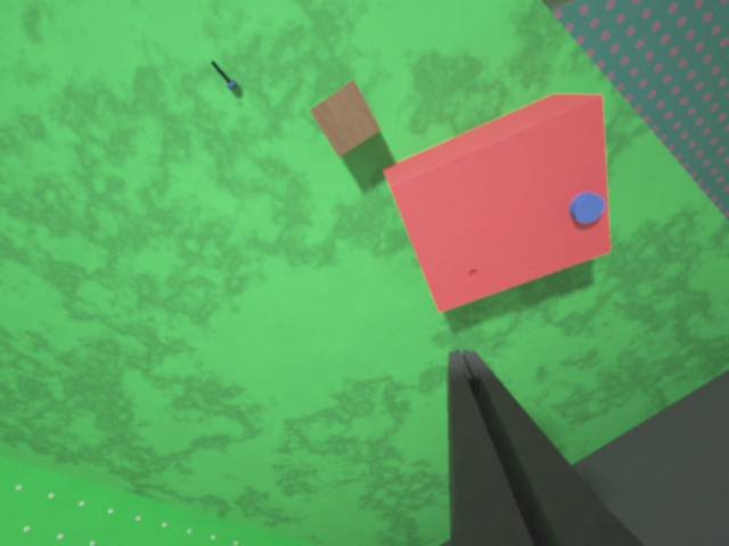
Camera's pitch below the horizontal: 61 deg
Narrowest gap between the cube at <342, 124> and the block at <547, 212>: 0.039 meters
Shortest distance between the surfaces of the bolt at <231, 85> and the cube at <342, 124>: 0.069 meters
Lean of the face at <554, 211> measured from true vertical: 90 deg
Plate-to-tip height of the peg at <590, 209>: 0.010 meters
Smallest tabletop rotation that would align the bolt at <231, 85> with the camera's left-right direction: 52 deg
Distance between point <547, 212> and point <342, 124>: 0.197 meters
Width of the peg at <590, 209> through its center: 0.025 meters
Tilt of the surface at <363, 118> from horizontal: 0 deg
